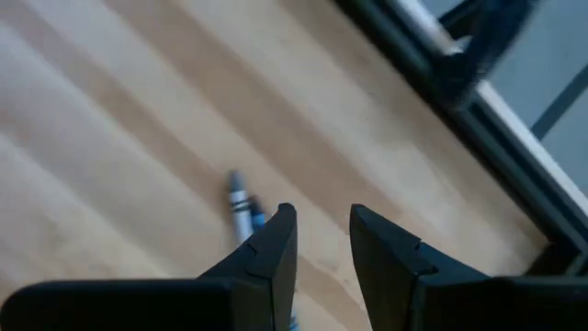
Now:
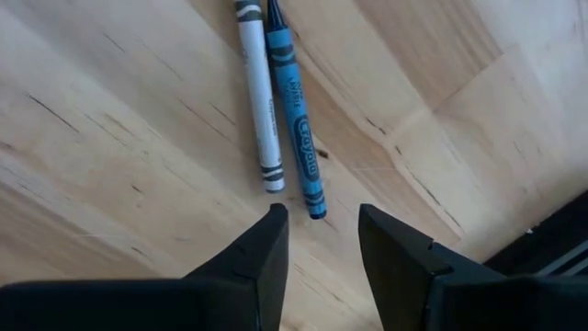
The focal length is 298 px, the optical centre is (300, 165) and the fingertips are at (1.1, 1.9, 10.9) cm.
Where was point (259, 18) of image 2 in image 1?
[248, 210]
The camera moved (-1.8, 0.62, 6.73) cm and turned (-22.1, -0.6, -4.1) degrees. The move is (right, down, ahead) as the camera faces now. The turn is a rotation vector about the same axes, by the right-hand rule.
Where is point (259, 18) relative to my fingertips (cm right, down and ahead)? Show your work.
In image 1: (248, 210)
Lens distortion: small
With the camera's turn undone = (248, 210) rotated by (22.1, 0.6, 4.1) degrees = (251, 90)
Disparity in y = 90 - 18 = 72 px
Pixels from centre = 90 - 165 = -75 px
Depth = (focal length * move down - pixels from centre * move ahead) / disparity = (298 * 0.62 - (-75) * 6.73) / 72 = (184.76 - (-504.75)) / 72 = 689.51 / 72 = 9.6 cm
Right of the camera = (x - centre x) * depth / focal length = (259 - 300) * 9.6 / 298 = -1.3 cm
Down from the camera = (y - centre y) * depth / focal length = (18 - 165) * 9.6 / 298 = -4.7 cm
Offset = (right, down, depth) - fingertips = (-1.3, -4.7, 9.6) - (1.1, 1.9, 10.9) = (-2.4, -6.6, -1.3) cm
Between the fingers? no
